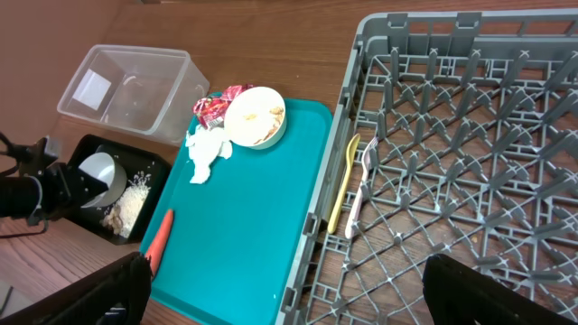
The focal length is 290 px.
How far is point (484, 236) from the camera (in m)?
0.379
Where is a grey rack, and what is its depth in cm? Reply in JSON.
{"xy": [461, 150], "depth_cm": 42.5}
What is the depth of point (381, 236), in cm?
42.7
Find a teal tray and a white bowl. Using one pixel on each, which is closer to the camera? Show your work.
Teal tray: at (219, 281), depth ~ 48.8 cm
White bowl: at (99, 165), depth ~ 61.5 cm
Depths: 48.8 < 61.5
Answer: teal tray
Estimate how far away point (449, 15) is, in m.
0.408
